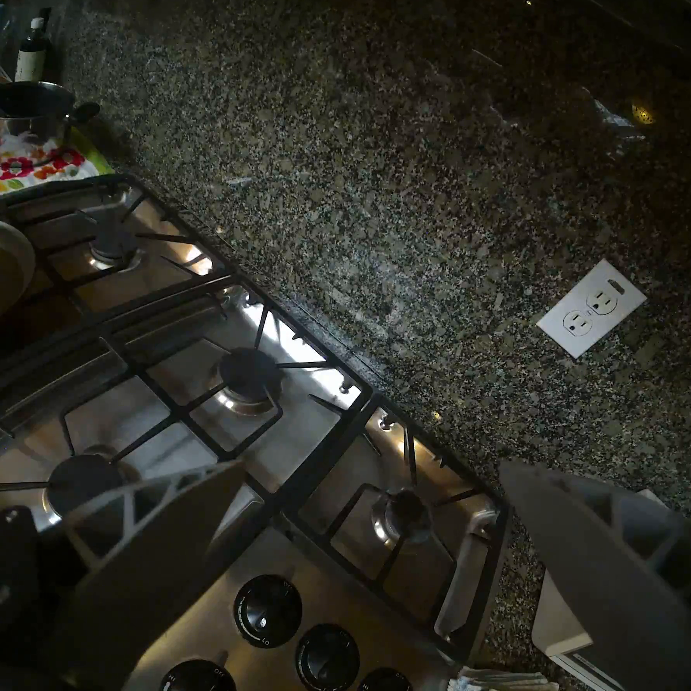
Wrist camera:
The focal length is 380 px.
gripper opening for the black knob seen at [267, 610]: 6.6 centimetres
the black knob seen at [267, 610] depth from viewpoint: 34.0 centimetres
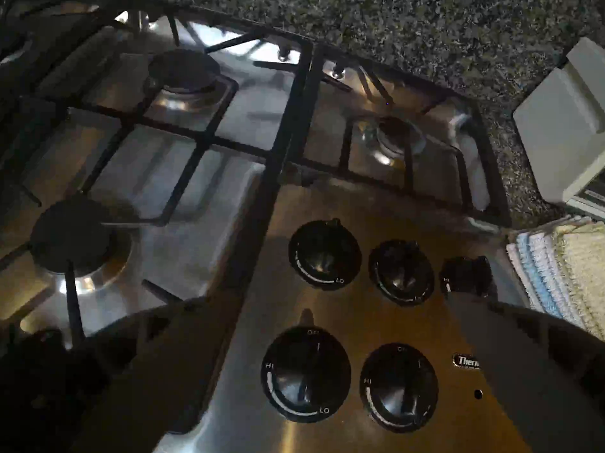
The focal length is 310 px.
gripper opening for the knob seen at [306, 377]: 6.7 centimetres
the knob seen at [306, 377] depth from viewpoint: 22.0 centimetres
